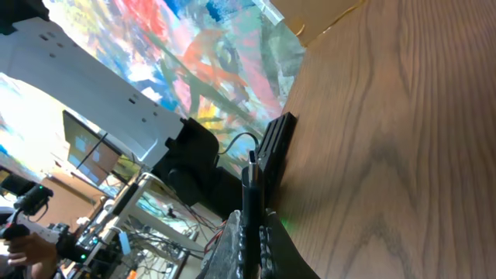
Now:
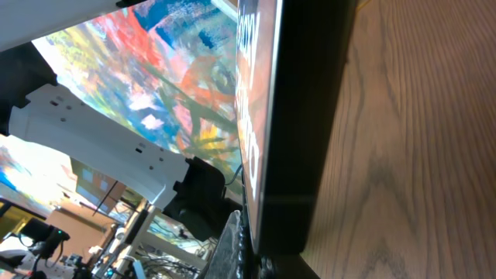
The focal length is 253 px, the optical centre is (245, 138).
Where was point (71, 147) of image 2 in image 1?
[57, 88]
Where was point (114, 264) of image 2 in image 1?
[100, 233]
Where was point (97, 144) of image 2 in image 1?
[87, 88]
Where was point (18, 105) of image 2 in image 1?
[4, 31]
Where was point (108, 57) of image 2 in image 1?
[110, 22]
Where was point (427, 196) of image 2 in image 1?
[432, 172]
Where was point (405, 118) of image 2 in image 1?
[416, 96]
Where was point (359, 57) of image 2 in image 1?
[372, 38]
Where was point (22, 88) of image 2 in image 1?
[9, 14]
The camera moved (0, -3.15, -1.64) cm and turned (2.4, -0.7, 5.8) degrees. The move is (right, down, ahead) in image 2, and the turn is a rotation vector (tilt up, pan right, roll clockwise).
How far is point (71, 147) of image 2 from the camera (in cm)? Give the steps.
Match in image 1: (57, 88)
Lens distortion: small
With the camera's turn undone = (57, 88) rotated by (-2.4, 0.7, -5.8) degrees = (59, 118)
Shift in y = 118 - 147 = -29 px
Pixels from centre = 118 - 138 = -20 px
Depth = (focal length * move down - pixels from centre * move ahead) / shift = (253 * (-3.15) - (-20) * (-1.64)) / (-29) = (-796.95 - 32.8) / (-29) = -829.75 / (-29) = 28.6 cm
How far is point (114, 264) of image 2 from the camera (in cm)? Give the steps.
Match in image 1: (100, 233)
Lens distortion: small
With the camera's turn undone = (100, 233) rotated by (-2.4, 0.7, -5.8) degrees = (112, 259)
Shift in y = 259 - 264 = -5 px, too small to triangulate
Estimated depth ≈ 128.6 cm
